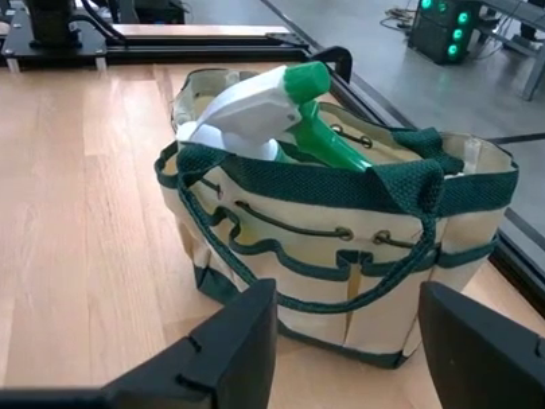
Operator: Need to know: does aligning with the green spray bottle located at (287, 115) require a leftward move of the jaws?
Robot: Yep.
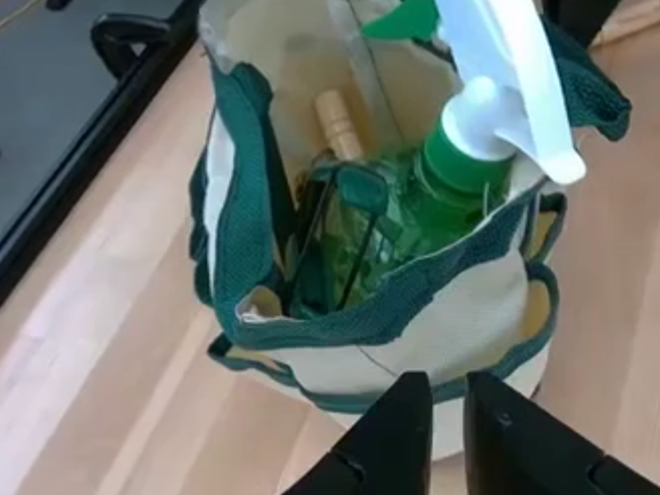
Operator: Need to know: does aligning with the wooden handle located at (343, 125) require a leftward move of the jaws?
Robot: Yep.
